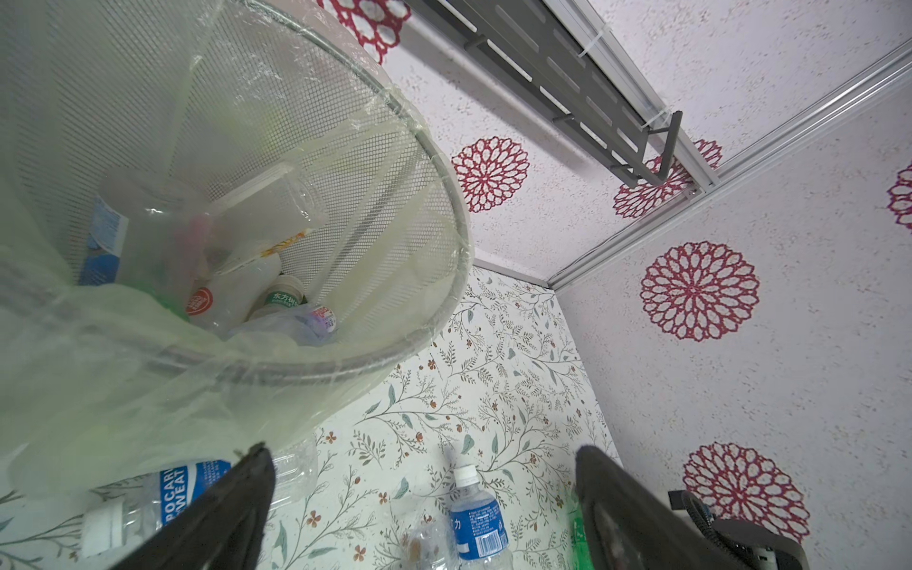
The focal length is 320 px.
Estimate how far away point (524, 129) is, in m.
0.524
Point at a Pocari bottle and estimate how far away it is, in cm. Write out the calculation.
Position in the image: (479, 529)
Endpoints: (452, 523), (501, 515)
Size in the image = sqrt((501 - 452)^2 + (523 - 515)^2) = 50 px
True size ≈ 5.9 cm
Distance = focal length * true size / size in the image = 320 * 5.9 / 50 = 37.8 cm
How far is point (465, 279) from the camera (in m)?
0.207
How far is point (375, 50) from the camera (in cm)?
39.9
